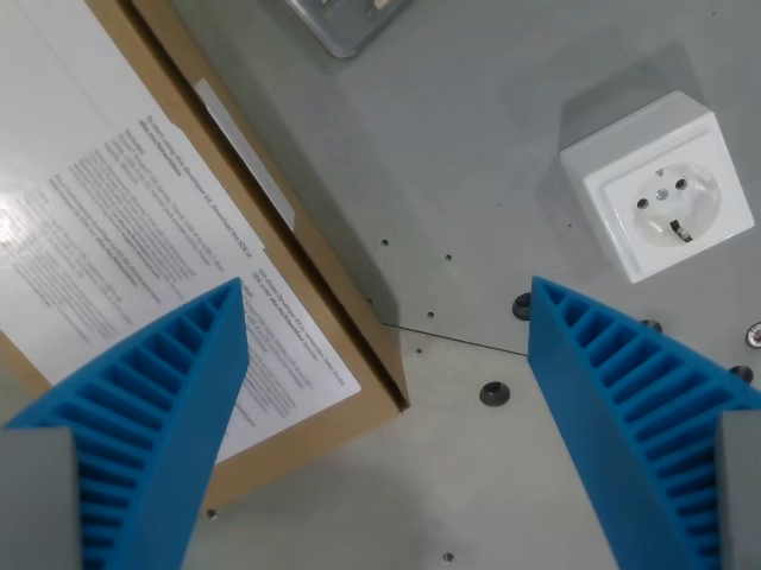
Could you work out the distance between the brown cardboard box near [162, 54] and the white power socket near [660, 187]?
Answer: 23.0 centimetres
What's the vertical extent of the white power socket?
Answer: 5.1 centimetres
